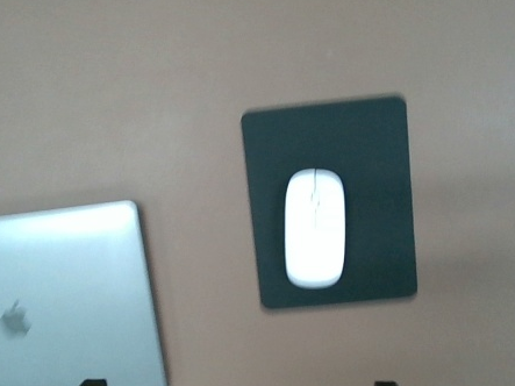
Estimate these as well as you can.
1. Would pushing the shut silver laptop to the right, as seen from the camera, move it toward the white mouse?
Yes.
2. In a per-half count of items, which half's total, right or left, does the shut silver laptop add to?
Left.
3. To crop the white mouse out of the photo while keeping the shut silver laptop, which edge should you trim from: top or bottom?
Top.
